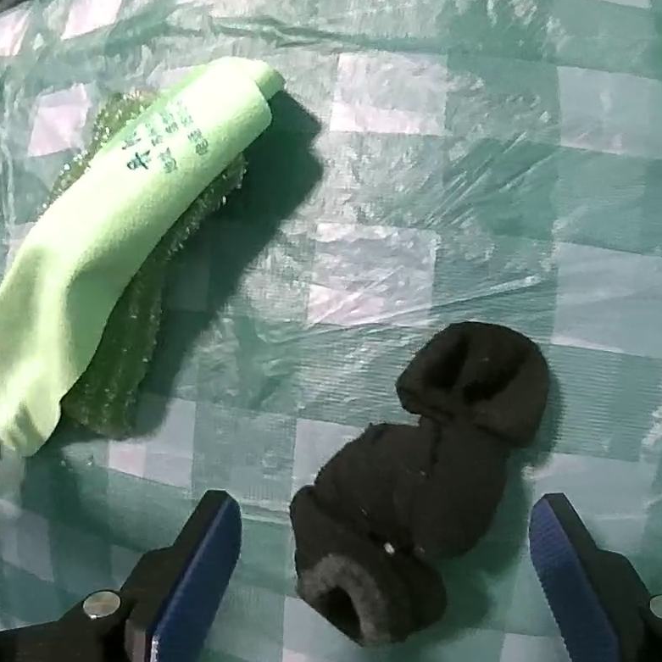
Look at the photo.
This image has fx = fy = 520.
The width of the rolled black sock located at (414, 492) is 4.1 cm.
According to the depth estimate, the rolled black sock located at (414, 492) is 12.4 cm from the camera.
